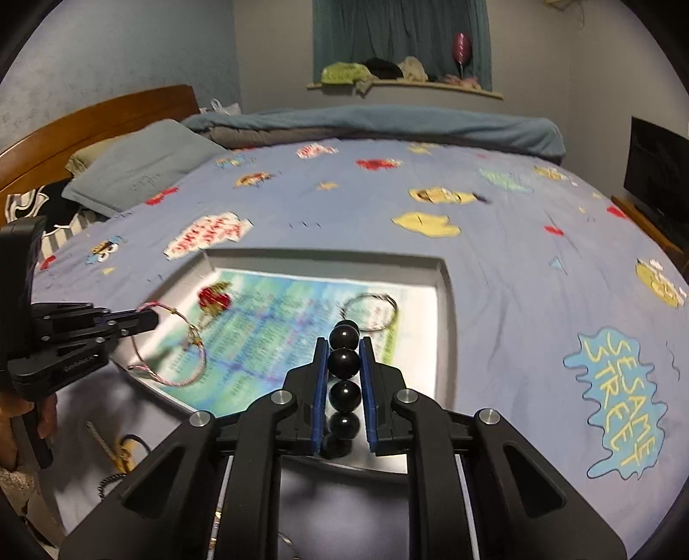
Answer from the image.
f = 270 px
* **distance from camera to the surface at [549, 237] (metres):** 0.31
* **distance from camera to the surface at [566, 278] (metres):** 0.24
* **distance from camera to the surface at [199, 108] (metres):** 1.34
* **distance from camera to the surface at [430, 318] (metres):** 0.22
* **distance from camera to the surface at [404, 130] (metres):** 0.92
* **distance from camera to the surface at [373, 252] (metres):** 0.25
